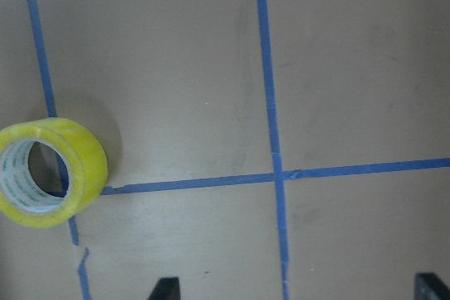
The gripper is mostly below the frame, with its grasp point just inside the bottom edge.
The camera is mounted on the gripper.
Operator: Is the tape at x=26, y=204 less than 16 cm away from the gripper tips or not? (Y/N)
Robot: N
